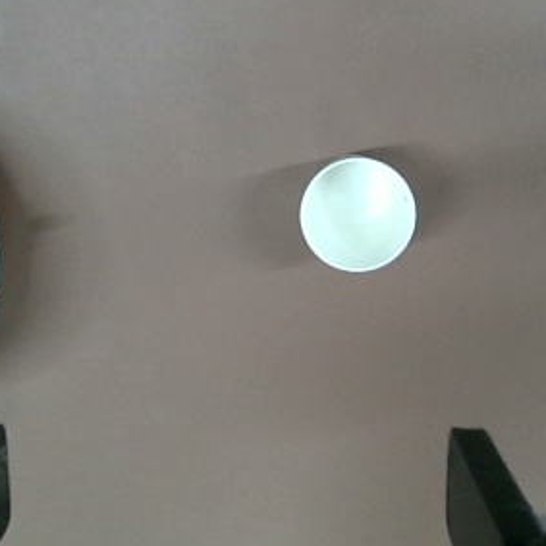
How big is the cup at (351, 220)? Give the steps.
Real size ≈ 7.7 cm
Edges: (317, 255), (399, 173)
Apparent size = √((399 - 317)² + (255 - 173)²) = 116 px
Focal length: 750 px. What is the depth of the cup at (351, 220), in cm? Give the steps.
Distance from the camera = focal length × real size / apparent size = 750 × 7.7 / 116 = 49.8 cm
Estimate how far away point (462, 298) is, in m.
0.592
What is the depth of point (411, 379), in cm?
60.6
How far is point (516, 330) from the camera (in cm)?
59.5
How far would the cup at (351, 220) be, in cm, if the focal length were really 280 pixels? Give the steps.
Distance from the camera = focal length × real size / apparent size = 280 × 7.7 / 116 = 18.6 cm
